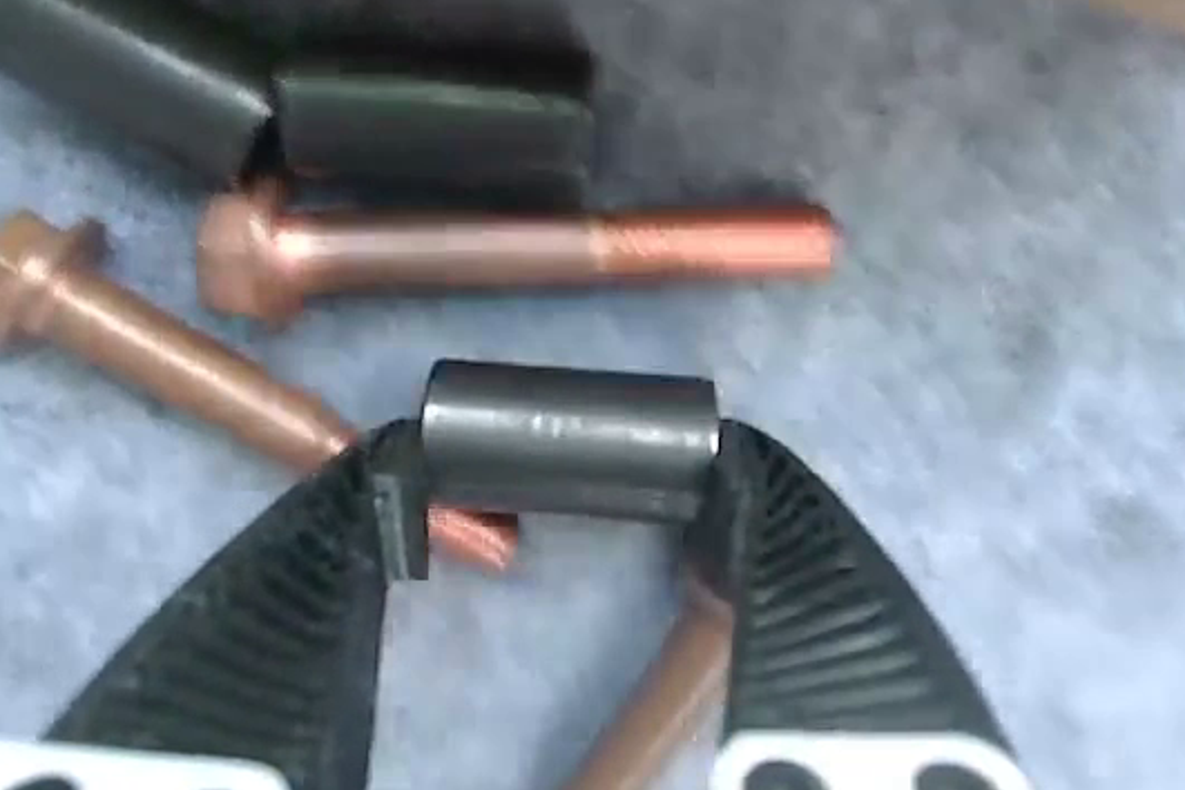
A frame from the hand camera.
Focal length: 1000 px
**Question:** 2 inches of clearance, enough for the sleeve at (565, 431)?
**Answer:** Yes.

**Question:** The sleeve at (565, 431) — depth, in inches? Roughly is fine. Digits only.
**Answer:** 4

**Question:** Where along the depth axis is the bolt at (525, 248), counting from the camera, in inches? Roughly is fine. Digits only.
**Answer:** 5

